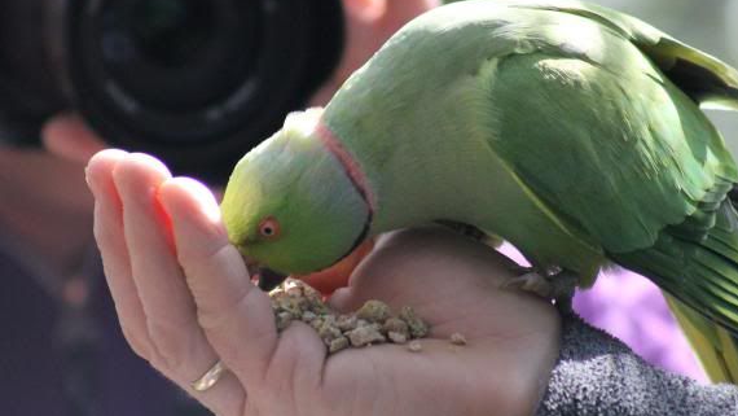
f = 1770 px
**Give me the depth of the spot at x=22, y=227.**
It's 0.714 m away.

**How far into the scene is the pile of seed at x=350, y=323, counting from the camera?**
That's 0.541 m.

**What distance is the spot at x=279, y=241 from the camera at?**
I'd estimate 0.558 m.

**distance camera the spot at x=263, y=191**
Approximately 0.557 m.

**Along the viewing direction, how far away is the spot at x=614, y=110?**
About 0.571 m from the camera.

